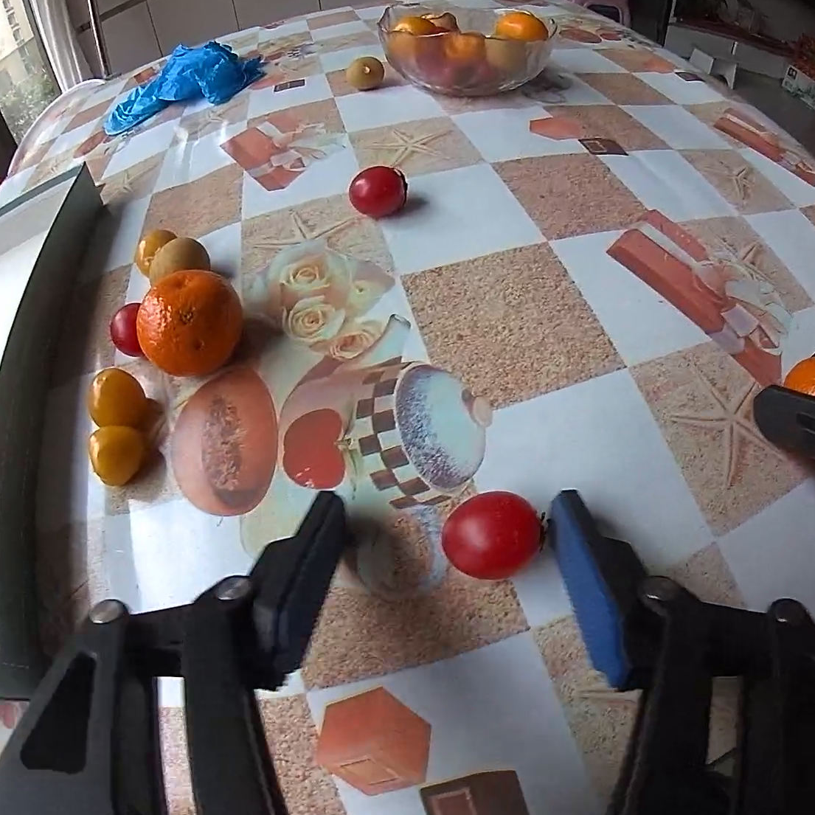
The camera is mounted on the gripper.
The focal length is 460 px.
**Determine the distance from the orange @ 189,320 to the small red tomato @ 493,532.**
10.9 cm

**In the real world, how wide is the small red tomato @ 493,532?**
2.4 cm

